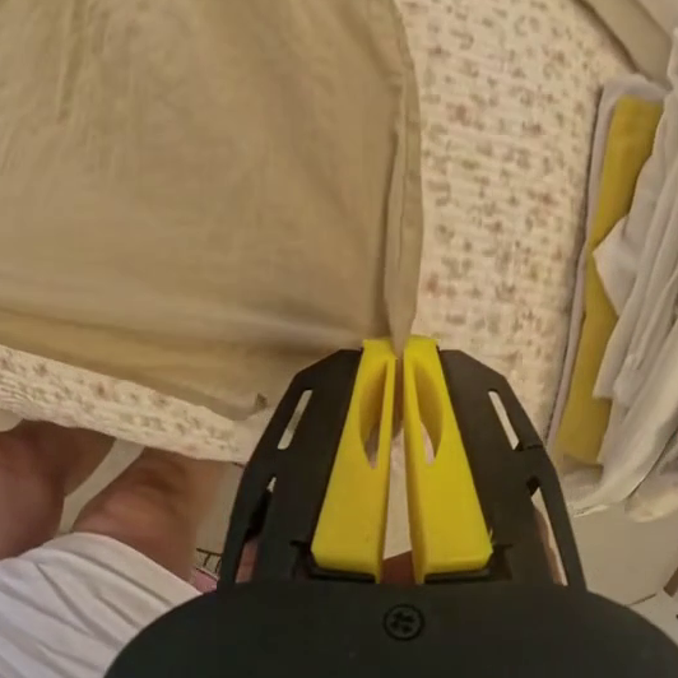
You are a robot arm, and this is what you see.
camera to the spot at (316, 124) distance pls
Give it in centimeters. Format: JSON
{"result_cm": 17.6}

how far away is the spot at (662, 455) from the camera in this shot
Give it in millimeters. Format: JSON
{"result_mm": 149}

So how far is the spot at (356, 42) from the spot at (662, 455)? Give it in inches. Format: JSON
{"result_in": 12.3}

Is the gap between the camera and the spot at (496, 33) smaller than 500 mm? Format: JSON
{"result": true}

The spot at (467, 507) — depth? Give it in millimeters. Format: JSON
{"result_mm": 63}

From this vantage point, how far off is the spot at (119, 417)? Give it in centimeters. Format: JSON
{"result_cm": 25.3}

